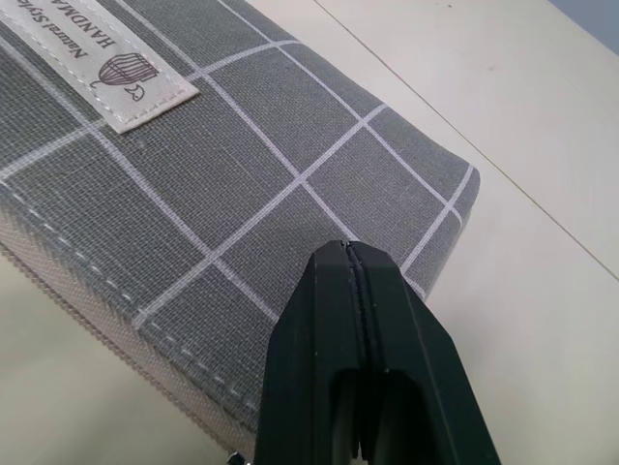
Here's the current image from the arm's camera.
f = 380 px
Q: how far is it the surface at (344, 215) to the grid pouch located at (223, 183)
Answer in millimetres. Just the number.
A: 37
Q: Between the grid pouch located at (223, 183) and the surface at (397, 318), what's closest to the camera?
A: surface at (397, 318)
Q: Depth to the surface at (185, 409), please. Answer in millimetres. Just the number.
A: 80
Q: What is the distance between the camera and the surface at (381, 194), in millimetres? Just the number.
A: 126
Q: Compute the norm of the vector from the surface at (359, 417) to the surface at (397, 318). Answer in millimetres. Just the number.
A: 17
